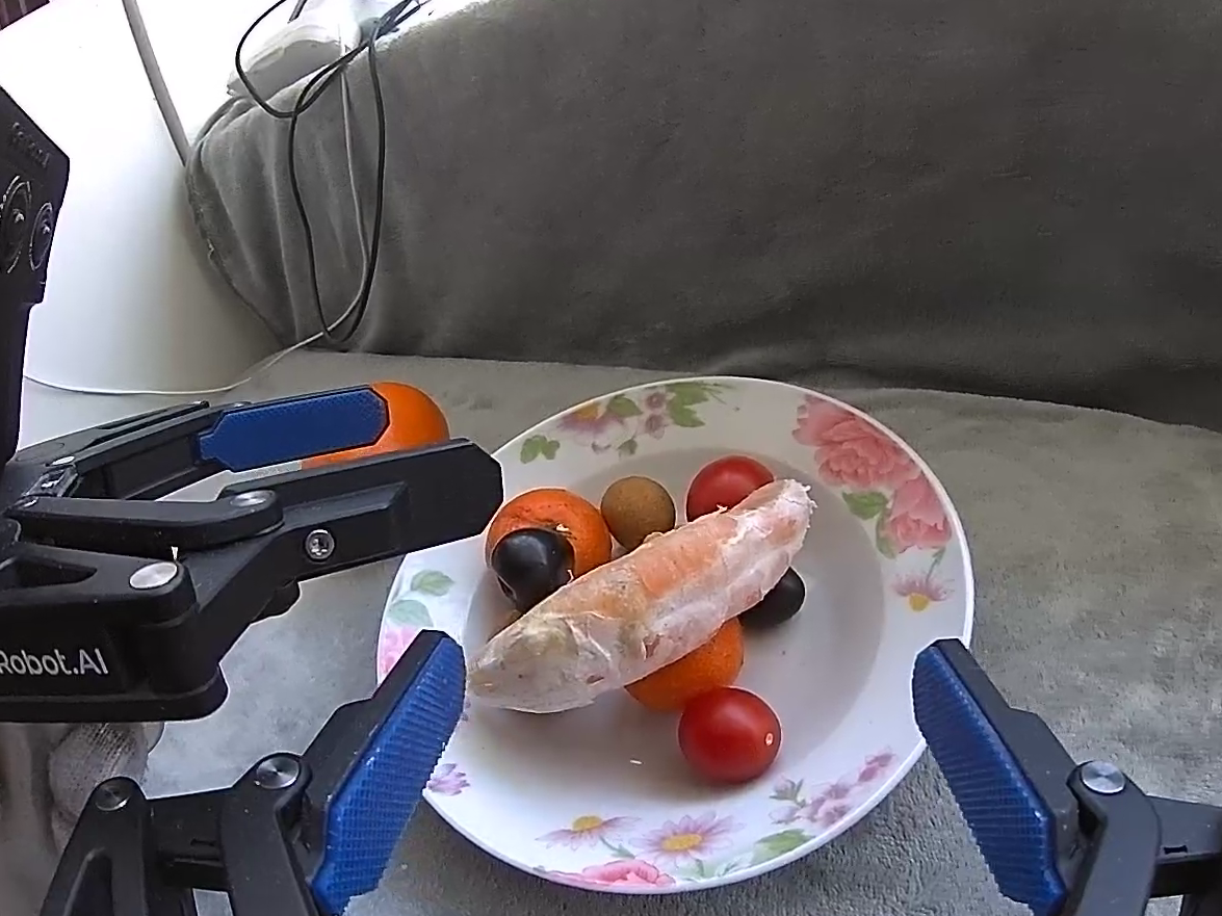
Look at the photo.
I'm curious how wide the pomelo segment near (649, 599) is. around 0.027 metres
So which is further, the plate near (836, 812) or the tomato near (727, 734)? the tomato
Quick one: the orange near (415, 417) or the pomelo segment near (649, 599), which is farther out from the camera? the orange
